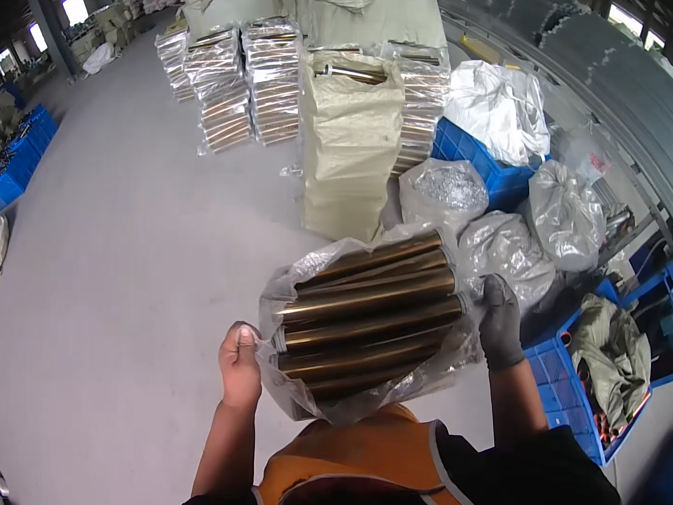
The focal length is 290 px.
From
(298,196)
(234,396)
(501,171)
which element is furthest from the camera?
(298,196)

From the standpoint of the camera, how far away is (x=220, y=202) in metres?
1.946

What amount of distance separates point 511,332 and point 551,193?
1.203 metres

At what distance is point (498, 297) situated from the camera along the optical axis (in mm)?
378

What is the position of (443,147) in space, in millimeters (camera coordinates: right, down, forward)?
(802, -770, 1970)

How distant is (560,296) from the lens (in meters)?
1.698

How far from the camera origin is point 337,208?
141.1cm

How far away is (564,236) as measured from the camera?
1061 millimetres

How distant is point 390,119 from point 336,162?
304mm

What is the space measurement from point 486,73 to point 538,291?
1.388 metres

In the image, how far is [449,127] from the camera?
5.834 feet

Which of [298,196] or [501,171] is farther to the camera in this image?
[298,196]

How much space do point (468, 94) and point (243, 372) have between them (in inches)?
77.50

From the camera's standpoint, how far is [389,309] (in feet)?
1.724

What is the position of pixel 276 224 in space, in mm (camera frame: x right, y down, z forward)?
(-361, -168, 1751)

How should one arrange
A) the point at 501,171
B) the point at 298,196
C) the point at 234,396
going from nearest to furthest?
1. the point at 234,396
2. the point at 501,171
3. the point at 298,196

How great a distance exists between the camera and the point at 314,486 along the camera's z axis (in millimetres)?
215

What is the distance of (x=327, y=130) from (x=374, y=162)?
0.837 feet

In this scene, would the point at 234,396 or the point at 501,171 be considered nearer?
the point at 234,396

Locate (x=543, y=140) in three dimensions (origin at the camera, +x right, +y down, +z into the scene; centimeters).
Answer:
(140.4, -73.0, 148.8)

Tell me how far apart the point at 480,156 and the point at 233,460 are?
1.815 m

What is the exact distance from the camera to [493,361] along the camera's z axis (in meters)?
0.378
